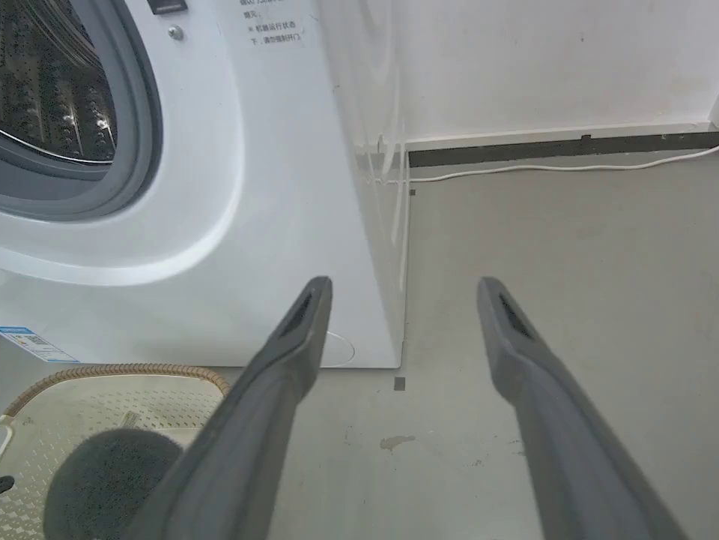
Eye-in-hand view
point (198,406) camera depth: 48 centimeters.
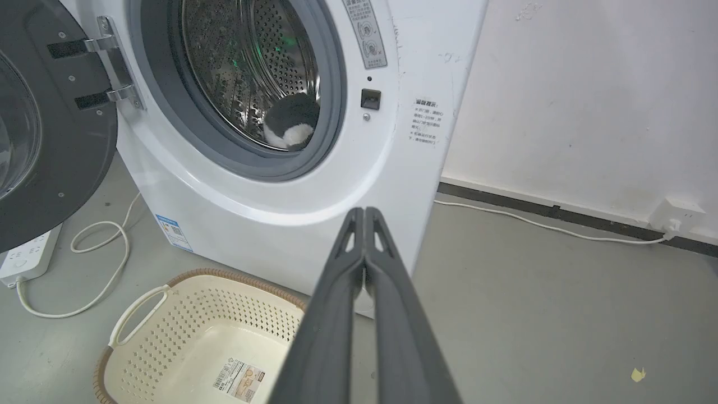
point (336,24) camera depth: 29 centimeters.
